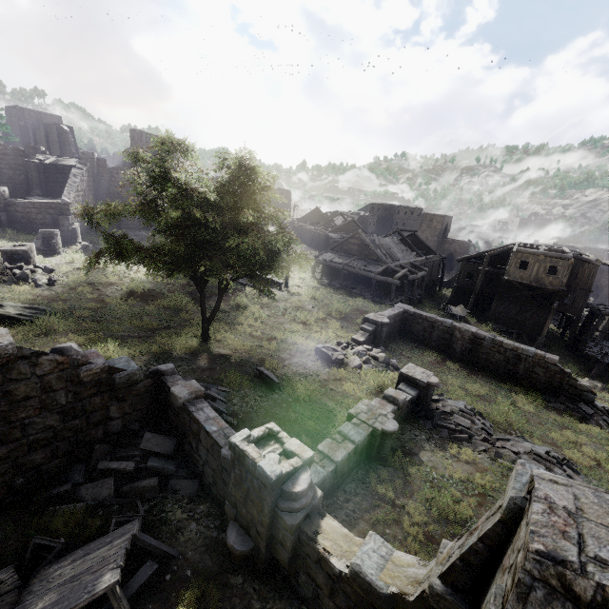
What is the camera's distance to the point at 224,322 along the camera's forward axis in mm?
19812

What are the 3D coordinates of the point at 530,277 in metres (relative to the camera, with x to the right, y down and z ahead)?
(22.29, -2.67, 30.03)

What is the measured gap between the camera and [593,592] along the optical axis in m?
2.34

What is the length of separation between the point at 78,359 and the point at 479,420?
52.7ft

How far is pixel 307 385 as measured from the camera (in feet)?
47.5

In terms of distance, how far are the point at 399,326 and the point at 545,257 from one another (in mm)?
17168

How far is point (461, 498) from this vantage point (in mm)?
9656

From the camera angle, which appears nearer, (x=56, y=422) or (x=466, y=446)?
(x=56, y=422)

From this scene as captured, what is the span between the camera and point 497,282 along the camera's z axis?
3569 centimetres

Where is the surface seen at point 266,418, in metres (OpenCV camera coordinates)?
(-1.45, 4.39, 11.75)

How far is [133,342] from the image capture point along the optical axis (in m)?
14.7

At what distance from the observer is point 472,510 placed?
30.2 ft

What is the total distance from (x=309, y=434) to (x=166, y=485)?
5.08 metres

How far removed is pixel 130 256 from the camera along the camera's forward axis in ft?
43.8

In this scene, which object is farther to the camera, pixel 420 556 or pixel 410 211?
pixel 410 211

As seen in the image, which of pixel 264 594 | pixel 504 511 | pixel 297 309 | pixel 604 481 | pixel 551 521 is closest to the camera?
pixel 551 521

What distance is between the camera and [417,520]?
841cm

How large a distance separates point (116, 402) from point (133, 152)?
34.0ft

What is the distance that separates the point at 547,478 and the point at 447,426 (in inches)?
438

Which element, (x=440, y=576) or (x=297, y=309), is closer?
(x=440, y=576)

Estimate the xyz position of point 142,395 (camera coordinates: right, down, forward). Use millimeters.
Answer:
(-4725, 2646, 8867)

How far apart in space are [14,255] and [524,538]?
1070 inches

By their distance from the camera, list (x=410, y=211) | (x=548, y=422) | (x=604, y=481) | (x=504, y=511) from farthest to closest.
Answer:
(x=410, y=211)
(x=548, y=422)
(x=604, y=481)
(x=504, y=511)
